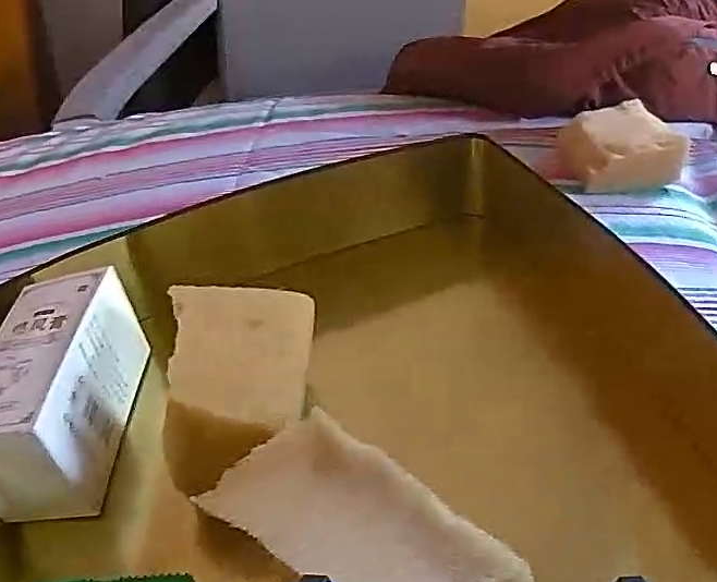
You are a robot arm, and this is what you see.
Input: In the actual world, the spot at pixel x=317, y=36 is how far from the spot at pixel x=600, y=482 (cm)? Leave out the unit.
Output: 88.8
Input: Range to the spot at pixel x=165, y=133 (cm)? Leave out the unit.
Output: 50.4
Input: What's the depth of the spot at pixel x=317, y=36 in this frame (cm)? Leave out the unit.
Output: 97.3
Input: Estimate depth: the spot at pixel x=45, y=12. [cm] Leave out the unit.
Output: 125.0
